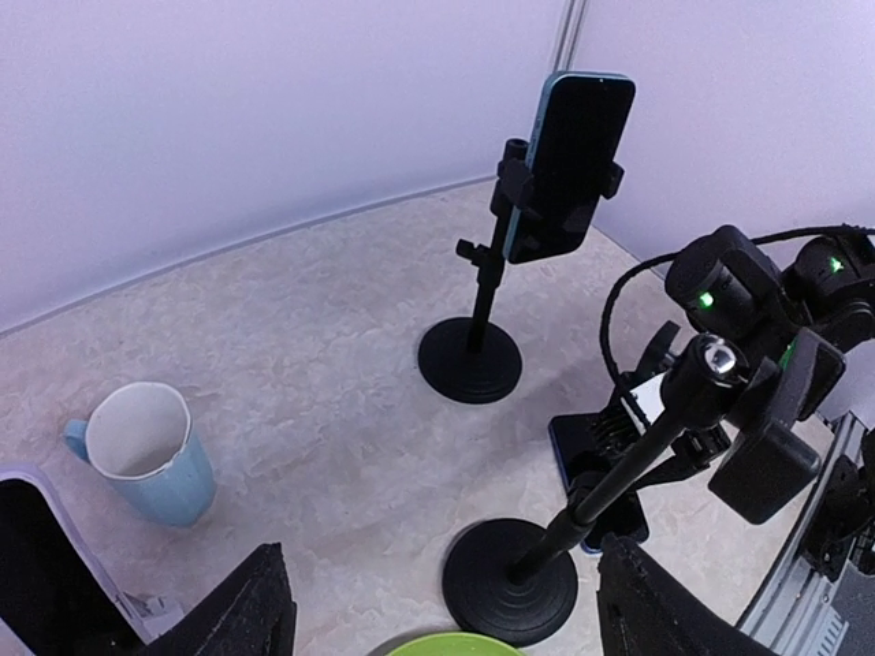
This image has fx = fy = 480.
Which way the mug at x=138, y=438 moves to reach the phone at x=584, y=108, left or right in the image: right.
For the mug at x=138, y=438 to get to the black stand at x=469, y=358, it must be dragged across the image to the right.
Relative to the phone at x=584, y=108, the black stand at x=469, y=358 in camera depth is farther.
